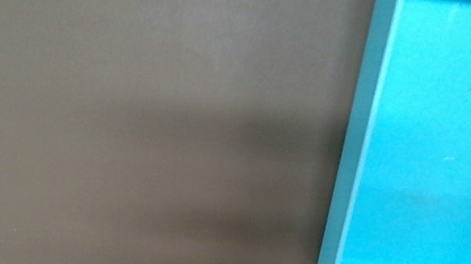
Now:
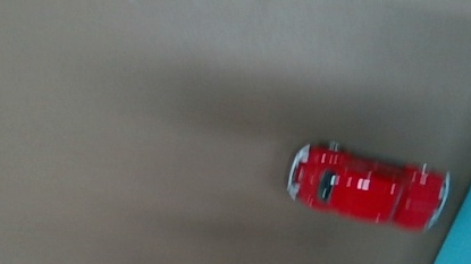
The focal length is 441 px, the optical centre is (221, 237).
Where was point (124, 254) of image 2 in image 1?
[103, 193]
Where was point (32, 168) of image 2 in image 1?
[26, 130]
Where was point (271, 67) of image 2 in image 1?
[195, 34]
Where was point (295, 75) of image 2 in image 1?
[213, 38]
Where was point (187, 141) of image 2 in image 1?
[141, 96]
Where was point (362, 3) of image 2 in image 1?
out of view
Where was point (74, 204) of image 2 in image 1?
[60, 156]
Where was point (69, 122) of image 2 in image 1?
[52, 91]
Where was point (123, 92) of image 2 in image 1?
[89, 64]
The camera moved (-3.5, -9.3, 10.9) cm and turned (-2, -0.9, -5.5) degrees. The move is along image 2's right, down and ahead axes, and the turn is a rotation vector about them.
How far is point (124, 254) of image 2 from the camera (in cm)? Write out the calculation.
Same point in image 1: (103, 193)
Lens distortion: small
With the camera's turn undone = (103, 193) rotated by (2, 0.9, 5.5) degrees = (115, 167)
Shift in y = 167 - 254 = -87 px
Pixels from centre = 167 - 237 = -70 px
Depth = (focal length · move down - pixels from centre · move ahead) / shift = (441 · (-9.3) - (-70) · 10.9) / (-87) = (-4101.3 - (-763)) / (-87) = -3338.3 / (-87) = 38.4 cm
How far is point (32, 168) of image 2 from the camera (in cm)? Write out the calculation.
Same point in image 1: (26, 130)
Lens distortion: small
With the camera's turn undone = (26, 130) rotated by (2, 0.9, 5.5) degrees = (44, 96)
Shift in y = 96 - 168 = -72 px
Pixels from centre = 96 - 237 = -141 px
Depth = (focal length · move down - pixels from centre · move ahead) / shift = (441 · (-9.3) - (-141) · 10.9) / (-72) = (-4101.3 - (-1536.9)) / (-72) = -2564.4 / (-72) = 35.6 cm
